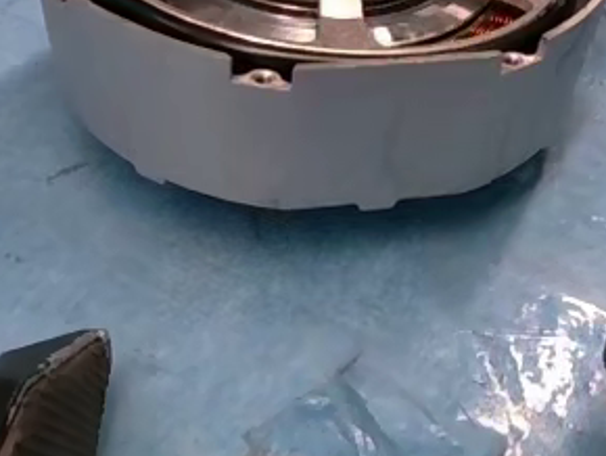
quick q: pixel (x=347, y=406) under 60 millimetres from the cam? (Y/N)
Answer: N
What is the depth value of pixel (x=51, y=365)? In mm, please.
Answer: about 91 millimetres
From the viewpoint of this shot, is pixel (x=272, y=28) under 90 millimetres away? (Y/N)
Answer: N
